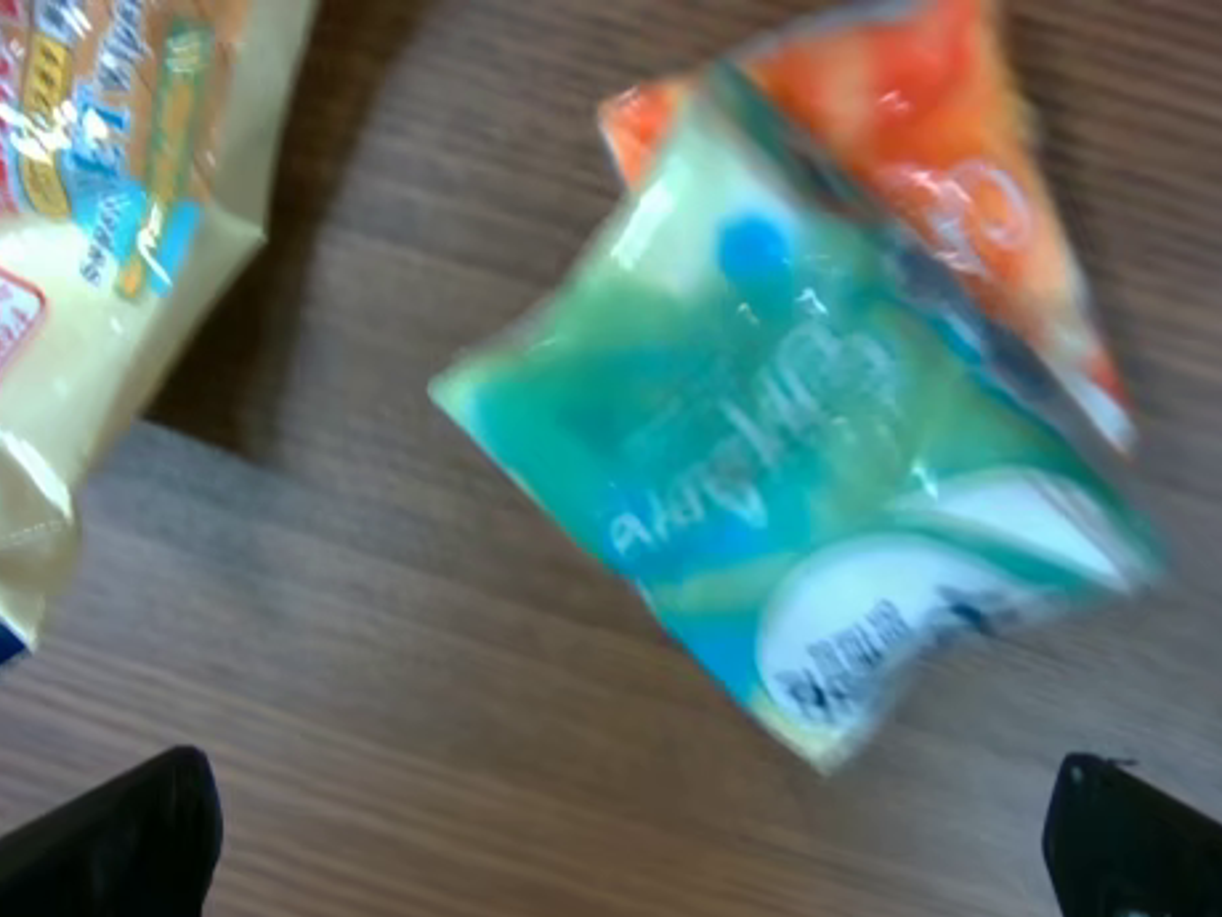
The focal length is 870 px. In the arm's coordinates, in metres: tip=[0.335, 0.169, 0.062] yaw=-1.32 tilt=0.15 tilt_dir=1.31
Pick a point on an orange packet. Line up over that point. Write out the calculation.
Orange packet: at (885, 75)
Going straight down, the gripper lands at: (684, 524)
Error right in the image ≈ 0.026 m
Error up in the image ≈ 0.076 m
Image right, in the arm's axes = (cos(yaw), sin(yaw)) = (cos(-1.32), sin(-1.32)) = (0.248, -0.969)
Image up, in the arm's axes = (-sin(yaw), cos(yaw)) = (0.969, 0.248)
Move = error right × image right + error up × image up = 0.026 × (0.248, -0.969) + 0.076 × (0.969, 0.248) = (0.080, -0.006) m
Goal = tip + move = (0.335, 0.169) + (0.080, -0.006) = (0.415, 0.163) m
Distance to move = √(0.080² + (-0.006)²) = 0.080 m
Lined up before the move (within 0.02 m)? 0.080 ≥ 0.02, so no
